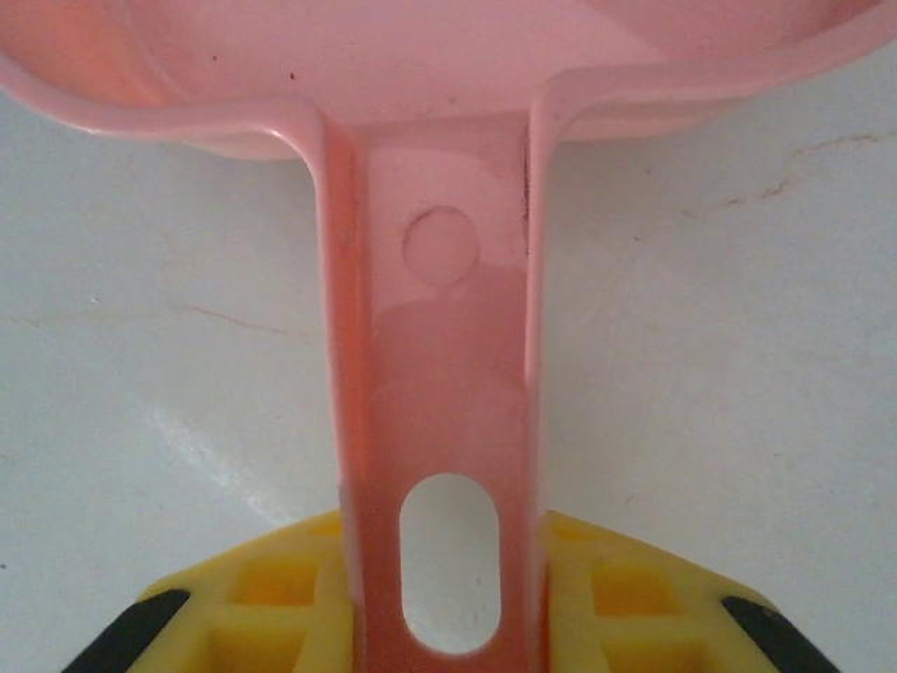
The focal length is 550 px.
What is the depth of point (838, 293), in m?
0.117
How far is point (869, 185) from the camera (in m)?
0.116
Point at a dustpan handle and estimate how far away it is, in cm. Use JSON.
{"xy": [430, 265], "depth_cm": 7.2}
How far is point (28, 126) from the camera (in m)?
0.132
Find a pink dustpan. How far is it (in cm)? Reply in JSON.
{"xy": [446, 386], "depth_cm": 7.4}
